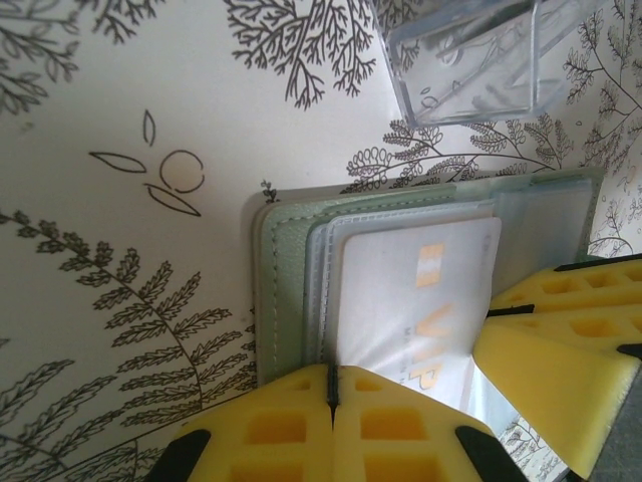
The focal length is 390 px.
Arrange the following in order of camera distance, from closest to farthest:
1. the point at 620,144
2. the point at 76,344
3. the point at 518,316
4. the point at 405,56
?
1. the point at 76,344
2. the point at 405,56
3. the point at 518,316
4. the point at 620,144

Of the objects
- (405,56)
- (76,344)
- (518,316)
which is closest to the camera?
(76,344)

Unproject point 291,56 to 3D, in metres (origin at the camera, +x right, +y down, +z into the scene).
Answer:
(-0.006, -0.033, 0.070)

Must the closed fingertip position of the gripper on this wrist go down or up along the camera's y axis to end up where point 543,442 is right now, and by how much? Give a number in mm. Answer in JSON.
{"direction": "down", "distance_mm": 95}

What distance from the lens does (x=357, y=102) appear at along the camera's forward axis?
0.082m

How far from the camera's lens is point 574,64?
12.9 cm

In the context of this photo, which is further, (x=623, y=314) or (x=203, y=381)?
(x=623, y=314)

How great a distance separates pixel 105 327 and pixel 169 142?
0.033 metres

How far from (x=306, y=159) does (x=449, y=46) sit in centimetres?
4.7

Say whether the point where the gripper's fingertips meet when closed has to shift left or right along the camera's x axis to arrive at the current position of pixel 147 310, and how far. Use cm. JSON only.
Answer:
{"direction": "left", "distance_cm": 3.3}

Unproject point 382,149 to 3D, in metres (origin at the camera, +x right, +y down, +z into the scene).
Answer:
(0.013, -0.021, 0.090)

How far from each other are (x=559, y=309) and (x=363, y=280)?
0.067m

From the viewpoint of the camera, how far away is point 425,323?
105 millimetres

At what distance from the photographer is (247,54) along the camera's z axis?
0.066 meters

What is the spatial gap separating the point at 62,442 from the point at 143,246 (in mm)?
37

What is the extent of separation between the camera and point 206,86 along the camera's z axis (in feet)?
0.208

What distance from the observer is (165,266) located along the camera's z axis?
6.9 centimetres

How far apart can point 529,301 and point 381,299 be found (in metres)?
0.057

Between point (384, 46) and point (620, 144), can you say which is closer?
point (384, 46)

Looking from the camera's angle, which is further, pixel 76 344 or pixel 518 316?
pixel 518 316

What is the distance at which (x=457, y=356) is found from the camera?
0.119 m

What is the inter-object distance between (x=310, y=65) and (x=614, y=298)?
107mm

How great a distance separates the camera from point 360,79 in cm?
8.1

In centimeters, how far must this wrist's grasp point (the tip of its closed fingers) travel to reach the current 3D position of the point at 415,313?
2.8

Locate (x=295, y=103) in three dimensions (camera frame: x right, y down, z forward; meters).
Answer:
(-0.005, -0.026, 0.074)

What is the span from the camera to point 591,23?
12.7 centimetres

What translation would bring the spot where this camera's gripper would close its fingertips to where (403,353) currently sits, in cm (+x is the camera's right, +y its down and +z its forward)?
(1.9, -0.4, 1.1)
